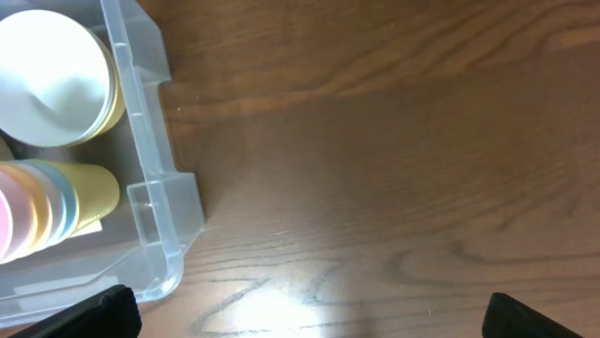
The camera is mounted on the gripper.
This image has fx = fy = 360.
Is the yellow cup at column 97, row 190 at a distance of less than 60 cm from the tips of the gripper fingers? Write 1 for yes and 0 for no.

1

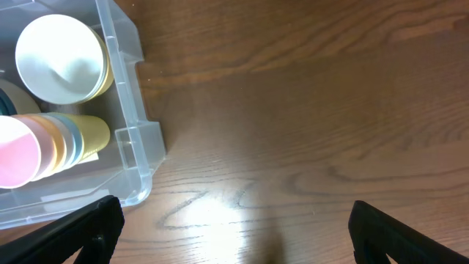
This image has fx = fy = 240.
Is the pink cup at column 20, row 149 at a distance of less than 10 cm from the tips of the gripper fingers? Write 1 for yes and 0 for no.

0

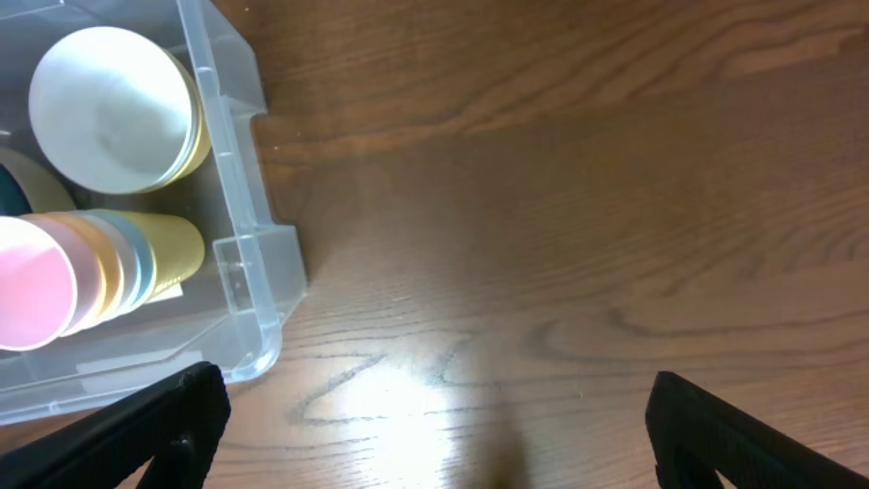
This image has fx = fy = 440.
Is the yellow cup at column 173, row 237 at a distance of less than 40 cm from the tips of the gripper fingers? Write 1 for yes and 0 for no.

1

